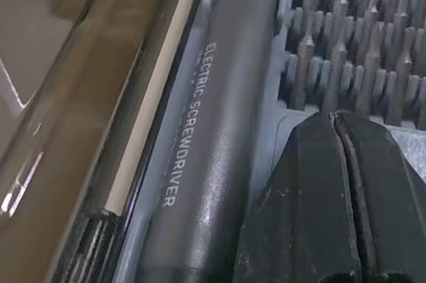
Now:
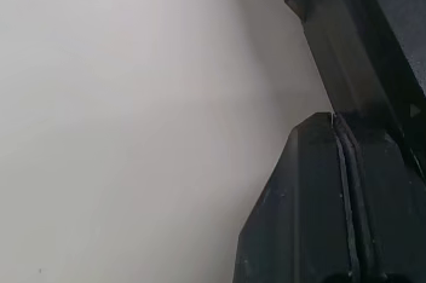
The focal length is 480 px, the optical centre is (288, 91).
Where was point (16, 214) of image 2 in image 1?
out of view
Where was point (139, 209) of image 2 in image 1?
out of view
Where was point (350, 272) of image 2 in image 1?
on the gripper
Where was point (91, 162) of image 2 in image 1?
out of view
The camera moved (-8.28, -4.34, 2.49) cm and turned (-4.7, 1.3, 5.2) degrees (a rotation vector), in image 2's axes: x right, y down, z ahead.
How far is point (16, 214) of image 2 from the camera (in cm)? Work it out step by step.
Same point in image 1: out of view, so can't triangulate
Depth ≈ 9.3 cm
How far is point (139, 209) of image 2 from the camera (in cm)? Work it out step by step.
Same point in image 1: out of view, so can't triangulate
Depth ≈ 9.5 cm
